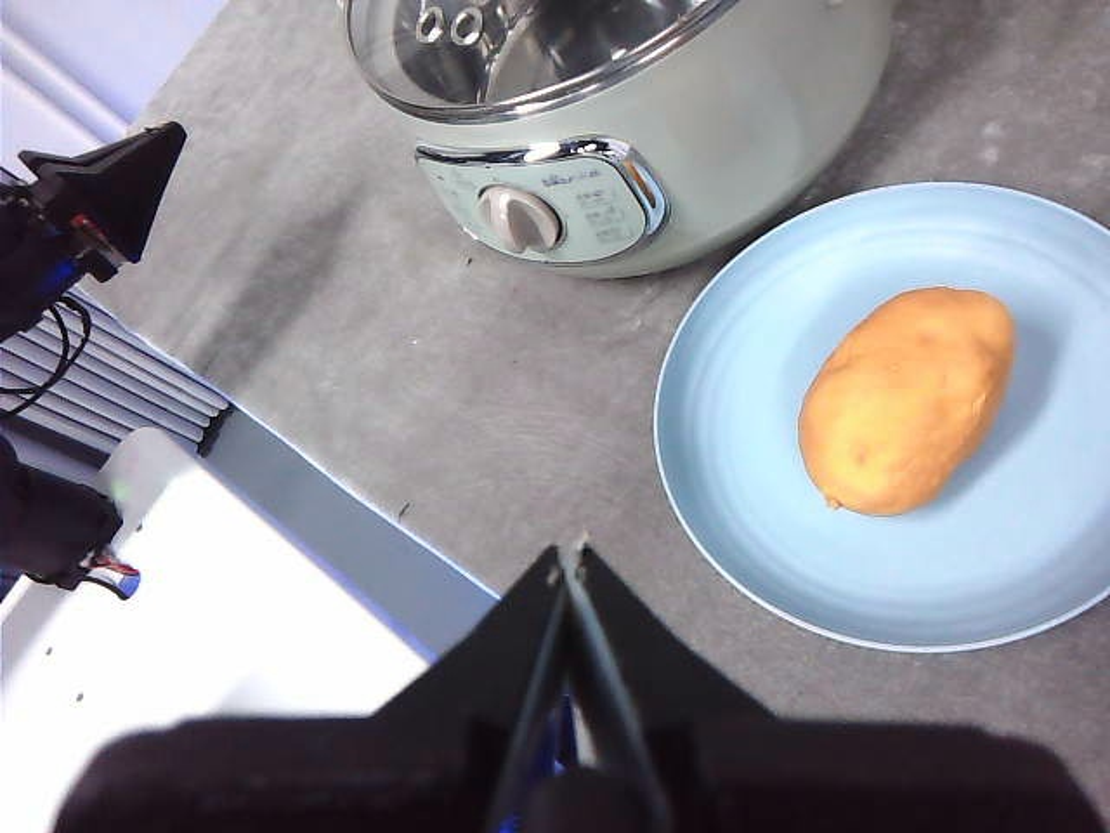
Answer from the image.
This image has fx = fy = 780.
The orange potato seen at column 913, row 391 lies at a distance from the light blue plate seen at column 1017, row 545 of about 74 mm.
